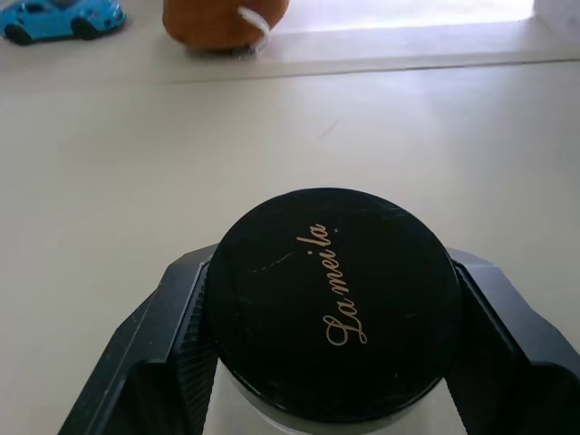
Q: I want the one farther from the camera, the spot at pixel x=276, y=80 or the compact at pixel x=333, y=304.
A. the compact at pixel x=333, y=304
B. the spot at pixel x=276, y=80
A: B. the spot at pixel x=276, y=80
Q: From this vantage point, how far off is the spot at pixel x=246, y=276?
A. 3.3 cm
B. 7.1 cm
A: B. 7.1 cm
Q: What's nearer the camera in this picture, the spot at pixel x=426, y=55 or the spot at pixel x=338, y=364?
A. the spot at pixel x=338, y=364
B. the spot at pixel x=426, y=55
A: A. the spot at pixel x=338, y=364
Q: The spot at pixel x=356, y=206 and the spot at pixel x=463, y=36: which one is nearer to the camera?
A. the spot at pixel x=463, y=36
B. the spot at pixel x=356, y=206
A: B. the spot at pixel x=356, y=206
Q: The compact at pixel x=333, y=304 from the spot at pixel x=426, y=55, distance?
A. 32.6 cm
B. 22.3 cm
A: B. 22.3 cm
